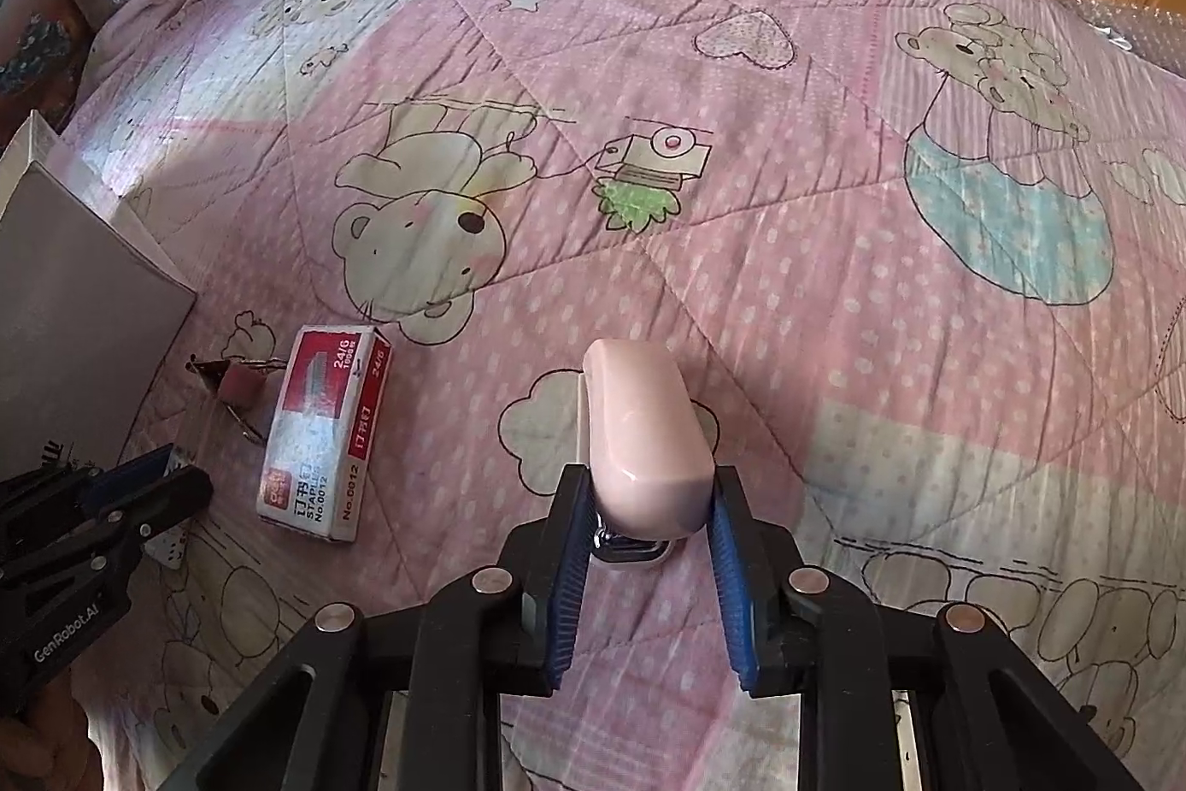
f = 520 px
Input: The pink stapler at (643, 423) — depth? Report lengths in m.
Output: ~0.116 metres
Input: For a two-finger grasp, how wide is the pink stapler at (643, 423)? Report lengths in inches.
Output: ~1.0 inches
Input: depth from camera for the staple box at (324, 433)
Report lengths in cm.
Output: ~13.5 centimetres
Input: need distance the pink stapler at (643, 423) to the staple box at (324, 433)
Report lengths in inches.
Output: ~3.9 inches
